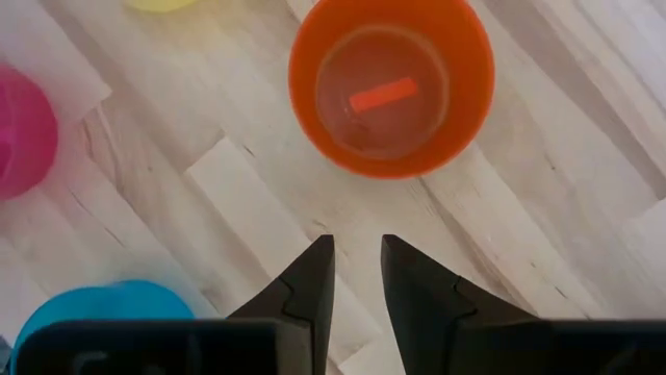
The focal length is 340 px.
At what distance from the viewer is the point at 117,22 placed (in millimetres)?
245

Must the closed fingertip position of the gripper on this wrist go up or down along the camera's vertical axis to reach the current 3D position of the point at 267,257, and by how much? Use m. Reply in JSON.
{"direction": "down", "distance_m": 0.032}

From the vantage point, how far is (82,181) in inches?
9.98

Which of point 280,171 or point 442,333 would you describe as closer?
point 442,333

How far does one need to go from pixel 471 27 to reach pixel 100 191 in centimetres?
27.8

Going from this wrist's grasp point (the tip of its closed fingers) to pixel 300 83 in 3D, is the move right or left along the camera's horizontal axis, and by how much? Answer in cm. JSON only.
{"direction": "left", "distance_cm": 2.9}

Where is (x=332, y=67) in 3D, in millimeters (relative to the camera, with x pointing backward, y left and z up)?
(-237, -1, 86)

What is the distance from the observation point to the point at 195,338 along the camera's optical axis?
0.114ft

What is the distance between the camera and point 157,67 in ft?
0.81

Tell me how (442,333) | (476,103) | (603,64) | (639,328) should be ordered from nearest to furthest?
(639,328)
(442,333)
(476,103)
(603,64)

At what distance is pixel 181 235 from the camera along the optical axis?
25.4 cm

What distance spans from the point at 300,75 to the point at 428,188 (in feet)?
0.40

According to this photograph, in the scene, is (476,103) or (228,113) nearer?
(476,103)

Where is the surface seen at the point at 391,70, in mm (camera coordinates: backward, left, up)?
(-237, -43, 84)

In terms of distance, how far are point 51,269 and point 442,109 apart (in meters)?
0.32

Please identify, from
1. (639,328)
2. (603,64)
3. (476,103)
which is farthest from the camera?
(603,64)

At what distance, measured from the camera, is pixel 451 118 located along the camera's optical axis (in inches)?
8.91

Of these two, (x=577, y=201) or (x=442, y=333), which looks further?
(x=577, y=201)

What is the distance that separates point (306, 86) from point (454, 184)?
127 millimetres

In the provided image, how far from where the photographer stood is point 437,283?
2.84 inches

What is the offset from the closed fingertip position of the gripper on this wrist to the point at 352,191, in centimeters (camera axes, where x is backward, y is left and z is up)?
(-14.0, -0.5, 1.8)

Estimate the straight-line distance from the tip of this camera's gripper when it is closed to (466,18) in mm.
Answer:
151

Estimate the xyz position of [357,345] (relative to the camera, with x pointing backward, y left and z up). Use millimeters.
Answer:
(-256, -20, -118)

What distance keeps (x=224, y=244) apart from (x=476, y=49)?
0.21 metres

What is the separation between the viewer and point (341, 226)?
0.822 ft

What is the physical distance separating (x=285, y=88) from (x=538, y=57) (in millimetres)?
184

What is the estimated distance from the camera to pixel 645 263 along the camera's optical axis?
24.7 centimetres
